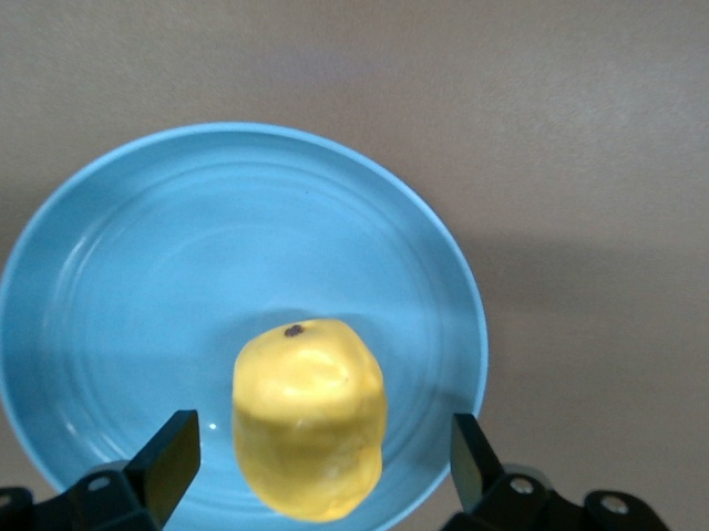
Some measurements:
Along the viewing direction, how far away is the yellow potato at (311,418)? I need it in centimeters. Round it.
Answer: 16 cm
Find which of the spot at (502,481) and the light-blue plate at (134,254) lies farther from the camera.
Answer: The light-blue plate at (134,254)
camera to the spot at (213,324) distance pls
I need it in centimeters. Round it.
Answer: 19 cm
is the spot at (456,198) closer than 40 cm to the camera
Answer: Yep
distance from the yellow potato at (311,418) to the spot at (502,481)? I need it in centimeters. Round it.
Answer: 7 cm
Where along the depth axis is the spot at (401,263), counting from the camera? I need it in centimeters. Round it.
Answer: 19 cm
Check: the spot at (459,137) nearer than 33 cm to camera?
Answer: Yep
